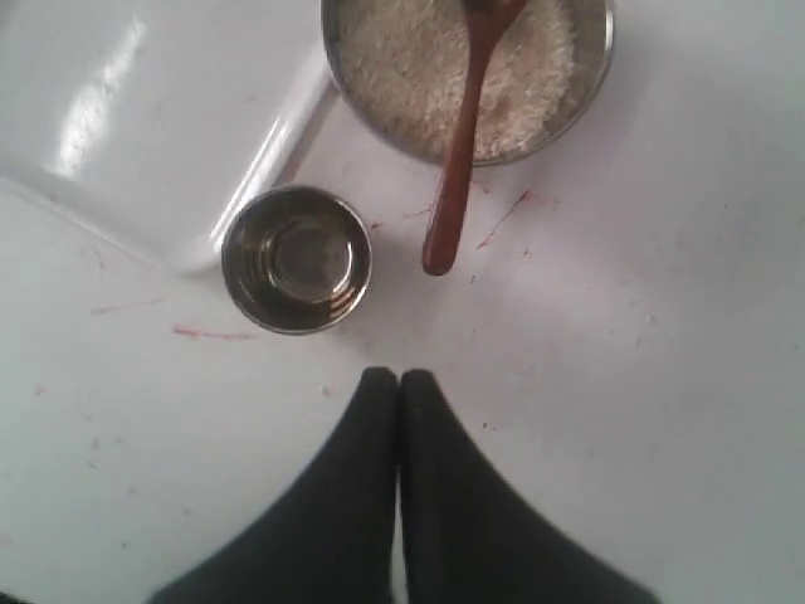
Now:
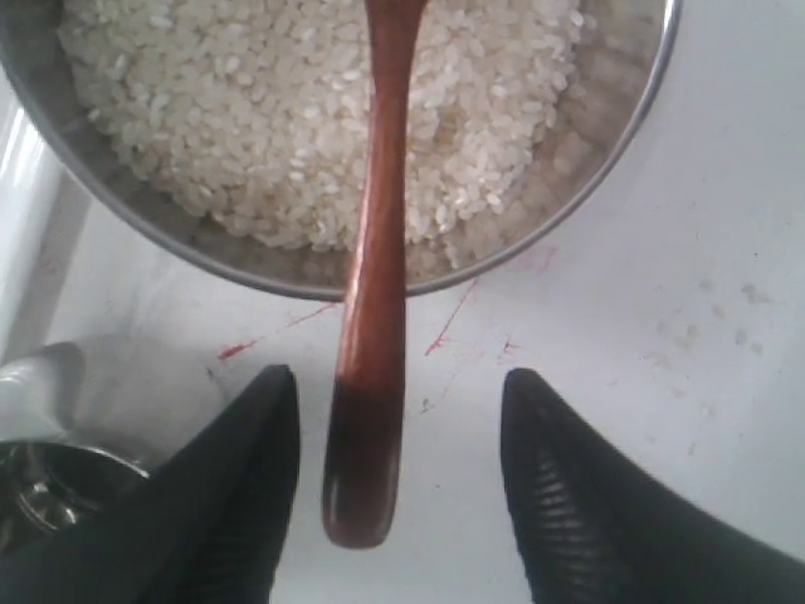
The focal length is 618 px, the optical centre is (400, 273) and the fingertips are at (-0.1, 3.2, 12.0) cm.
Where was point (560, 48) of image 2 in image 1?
[561, 76]
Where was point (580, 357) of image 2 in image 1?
[569, 268]
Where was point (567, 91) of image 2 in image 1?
[564, 98]
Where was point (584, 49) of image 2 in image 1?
[573, 78]
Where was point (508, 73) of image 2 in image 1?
[533, 85]
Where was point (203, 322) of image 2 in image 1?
[362, 205]
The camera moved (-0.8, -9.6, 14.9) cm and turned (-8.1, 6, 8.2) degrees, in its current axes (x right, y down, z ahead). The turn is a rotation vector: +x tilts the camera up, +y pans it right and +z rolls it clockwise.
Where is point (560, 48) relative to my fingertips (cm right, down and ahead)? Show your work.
In image 1: (561, 76)
Lens distortion: small
Without the rotation = (561, 76) rotated by (8.1, -6, -8.2) degrees = (464, -38)
Parallax in x = 464 − 560 = -96 px
Pixels from centre = 464 − 400 = 64 px
Depth = (focal length × move right − pixels from centre × move ahead) / parallax = (618 × (-0.8) − 64 × 14.9) / (-96) = (-494.4 − 953.6) / (-96) = -1448 / (-96) = 15.1 cm
Right of the camera = (x − centre x) × depth / focal length = (560 − 400) × 15.1 / 618 = 3.9 cm
Down from the camera = (y − centre y) × depth / focal length = (48 − 273) × 15.1 / 618 = -5.5 cm
Offset = (right, down, depth) − fingertips = (3.9, -5.5, 15.1) − (-0.1, 3.2, 12.0) = (4.0, -8.7, 3.1) cm
Would the fingertips close on that exact spot? no
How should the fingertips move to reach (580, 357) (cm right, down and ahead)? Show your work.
In image 1: (569, 268)
Lens distortion: small
Without the rotation = (569, 268) rotated by (8.1, -6, -8.2) degrees = (494, 162)
Parallax in y = 162 − 357 = -195 px
Pixels from centre = 162 − 273 = -111 px
Depth = (focal length × move down − pixels from centre × move ahead) / parallax = (618 × (-9.6) − (-111) × 14.9) / (-195) = (-5932.8 − (-1653.9)) / (-195) = -4278.9 / (-195) = 21.9 cm
Right of the camera = (x − centre x) × depth / focal length = (580 − 400) × 21.9 / 618 = 6.4 cm
Down from the camera = (y − centre y) × depth / focal length = (357 − 273) × 21.9 / 618 = 3.0 cm
Offset = (right, down, depth) − fingertips = (6.4, 3.0, 21.9) − (-0.1, 3.2, 12.0) = (6.5, -0.2, 9.9) cm
Would the fingertips close on that exact spot? no
